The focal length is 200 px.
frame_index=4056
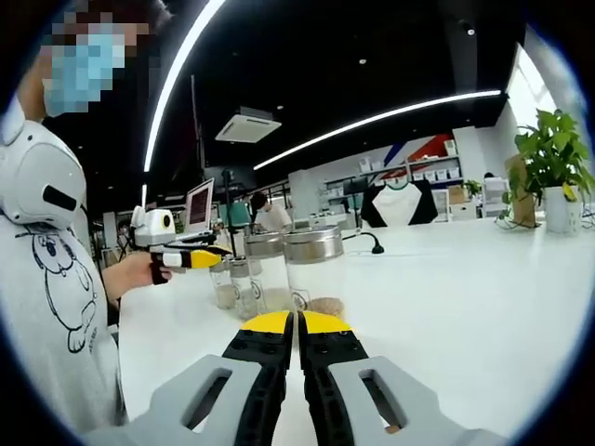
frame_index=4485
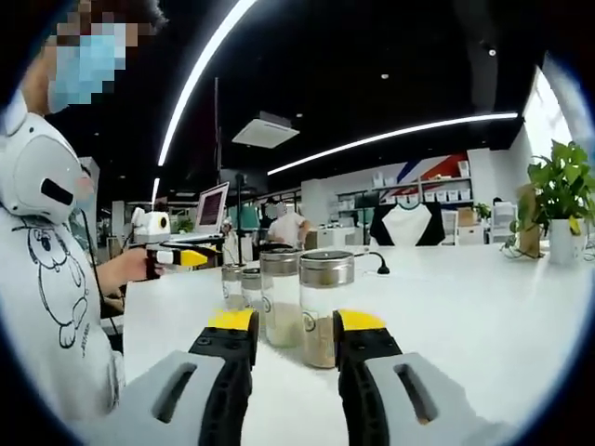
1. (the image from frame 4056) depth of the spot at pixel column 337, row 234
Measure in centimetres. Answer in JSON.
{"value_cm": 16}
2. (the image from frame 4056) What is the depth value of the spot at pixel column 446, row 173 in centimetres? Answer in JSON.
{"value_cm": 355}
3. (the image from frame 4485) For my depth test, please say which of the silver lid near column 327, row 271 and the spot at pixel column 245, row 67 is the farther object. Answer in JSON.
{"value": "spot at pixel column 245, row 67"}
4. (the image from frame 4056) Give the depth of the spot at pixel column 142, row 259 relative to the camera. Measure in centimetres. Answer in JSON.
{"value_cm": 26}
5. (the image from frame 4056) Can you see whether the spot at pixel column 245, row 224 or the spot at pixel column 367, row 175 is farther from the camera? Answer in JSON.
{"value": "spot at pixel column 367, row 175"}
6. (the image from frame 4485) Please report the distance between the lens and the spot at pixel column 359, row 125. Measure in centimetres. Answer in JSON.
{"value_cm": 338}
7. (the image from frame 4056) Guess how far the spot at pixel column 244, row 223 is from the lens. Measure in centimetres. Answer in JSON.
{"value_cm": 204}
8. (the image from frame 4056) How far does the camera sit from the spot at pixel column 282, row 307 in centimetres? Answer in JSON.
{"value_cm": 20}
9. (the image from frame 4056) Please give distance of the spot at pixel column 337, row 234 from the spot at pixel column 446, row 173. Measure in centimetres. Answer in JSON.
{"value_cm": 506}
